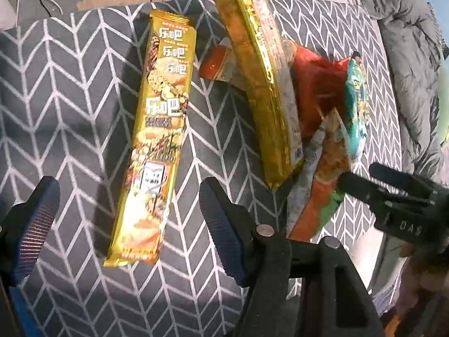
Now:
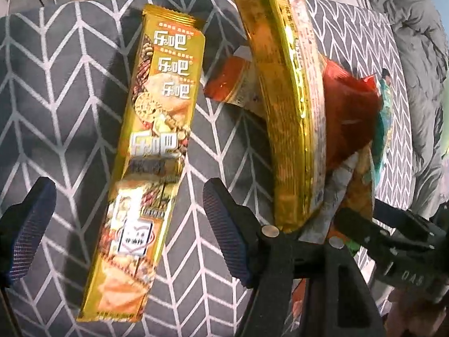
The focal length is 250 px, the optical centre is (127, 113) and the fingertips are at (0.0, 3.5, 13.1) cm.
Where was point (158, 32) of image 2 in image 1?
[162, 28]
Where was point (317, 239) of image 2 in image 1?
[303, 193]
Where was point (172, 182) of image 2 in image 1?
[177, 133]
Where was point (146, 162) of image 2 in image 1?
[158, 119]
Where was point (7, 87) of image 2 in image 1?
[47, 73]
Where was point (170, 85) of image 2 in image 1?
[172, 65]
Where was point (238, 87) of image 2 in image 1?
[223, 67]
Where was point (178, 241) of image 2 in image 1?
[185, 190]
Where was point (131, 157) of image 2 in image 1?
[147, 115]
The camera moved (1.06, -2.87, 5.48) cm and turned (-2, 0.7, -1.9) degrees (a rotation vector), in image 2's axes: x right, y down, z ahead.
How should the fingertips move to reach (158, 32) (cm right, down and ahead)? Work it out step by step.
Match in image 1: (162, 28)
Lens distortion: too large to triangulate
Depth: about 14.6 cm
Right of the camera: about 1.9 cm
Down from the camera: about -5.0 cm
From the fingertips = (right, down, depth) - fingertips = (1.9, -5.0, 14.6) - (0.0, 3.5, 13.1) = (1.9, -8.5, 1.5) cm
Between the fingers? no
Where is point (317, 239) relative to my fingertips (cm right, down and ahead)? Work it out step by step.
Match in image 1: (303, 193)
Lens distortion: too large to triangulate
Depth: about 14.6 cm
Right of the camera: about 16.1 cm
Down from the camera: about 10.6 cm
From the fingertips = (right, down, depth) - fingertips = (16.1, 10.6, 14.6) - (0.0, 3.5, 13.1) = (16.1, 7.1, 1.5) cm
Between the fingers? no
